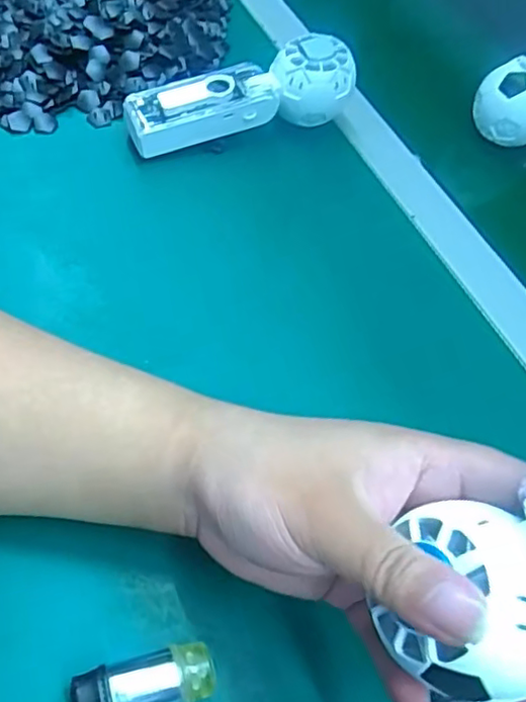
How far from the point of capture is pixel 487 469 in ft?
0.789

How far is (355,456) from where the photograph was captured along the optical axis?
23.2 cm

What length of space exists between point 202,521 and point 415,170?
1.203 ft

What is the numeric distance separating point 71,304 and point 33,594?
0.172m

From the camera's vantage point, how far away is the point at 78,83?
47.1cm

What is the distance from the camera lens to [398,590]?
0.664ft

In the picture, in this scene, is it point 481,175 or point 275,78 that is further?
point 481,175

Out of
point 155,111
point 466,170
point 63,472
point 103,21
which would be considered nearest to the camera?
point 63,472

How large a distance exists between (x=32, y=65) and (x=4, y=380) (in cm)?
33.0

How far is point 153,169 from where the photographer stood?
455mm

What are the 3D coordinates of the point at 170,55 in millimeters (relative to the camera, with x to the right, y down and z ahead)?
(-80, -246, 509)

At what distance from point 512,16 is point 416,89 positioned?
15.4 cm

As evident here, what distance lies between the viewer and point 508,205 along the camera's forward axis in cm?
57.9

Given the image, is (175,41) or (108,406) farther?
(175,41)

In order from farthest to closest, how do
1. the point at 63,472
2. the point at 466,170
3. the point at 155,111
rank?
the point at 466,170, the point at 155,111, the point at 63,472

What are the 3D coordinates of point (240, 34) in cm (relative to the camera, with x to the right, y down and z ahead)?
(-2.4, -28.2, 55.7)

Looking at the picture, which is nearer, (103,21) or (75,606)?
(75,606)

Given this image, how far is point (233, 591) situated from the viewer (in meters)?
0.293

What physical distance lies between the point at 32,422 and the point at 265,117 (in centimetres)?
31.7

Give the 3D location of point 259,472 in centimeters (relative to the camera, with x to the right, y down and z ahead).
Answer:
(-0.3, 4.5, 22.9)

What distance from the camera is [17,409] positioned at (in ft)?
0.815

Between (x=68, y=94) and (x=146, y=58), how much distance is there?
7.5cm

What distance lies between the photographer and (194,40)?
52.8 cm
